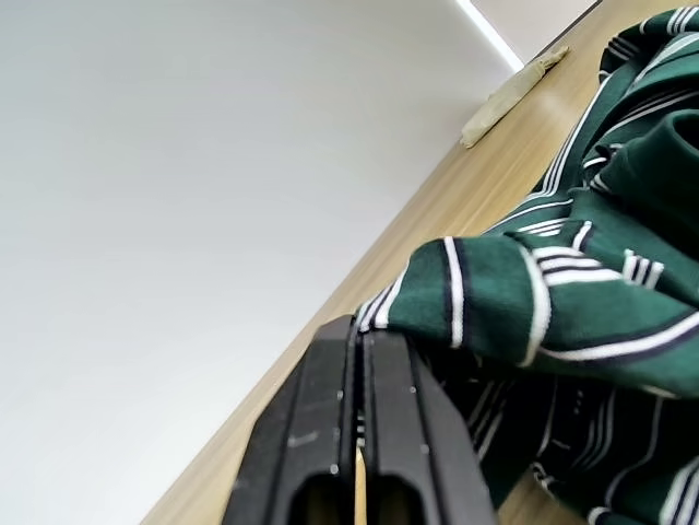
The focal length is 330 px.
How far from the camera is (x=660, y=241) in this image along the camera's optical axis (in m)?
0.090

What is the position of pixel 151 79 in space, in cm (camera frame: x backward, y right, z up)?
(-56.1, -34.3, 34.8)

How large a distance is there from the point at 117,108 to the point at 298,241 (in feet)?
1.193

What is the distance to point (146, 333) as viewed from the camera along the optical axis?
56.8cm

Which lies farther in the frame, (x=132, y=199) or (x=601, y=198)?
(x=132, y=199)

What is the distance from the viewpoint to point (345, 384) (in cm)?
6.6

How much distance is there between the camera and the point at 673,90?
0.113 meters

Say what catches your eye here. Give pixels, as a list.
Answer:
- small beige roll (513, 94)

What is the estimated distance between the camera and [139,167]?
0.556 metres

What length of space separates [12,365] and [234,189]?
446 mm

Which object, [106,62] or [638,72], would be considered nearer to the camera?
[638,72]

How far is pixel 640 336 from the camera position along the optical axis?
2.59 inches

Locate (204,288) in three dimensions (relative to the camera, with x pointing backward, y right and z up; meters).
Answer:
(-0.599, -0.269, -0.007)

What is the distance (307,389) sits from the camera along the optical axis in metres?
0.065

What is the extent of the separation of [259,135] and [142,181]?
22.0 centimetres

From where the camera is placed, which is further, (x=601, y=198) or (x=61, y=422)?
(x=61, y=422)

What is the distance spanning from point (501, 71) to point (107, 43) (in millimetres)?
829

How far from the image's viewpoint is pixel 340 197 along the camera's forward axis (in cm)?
68.9
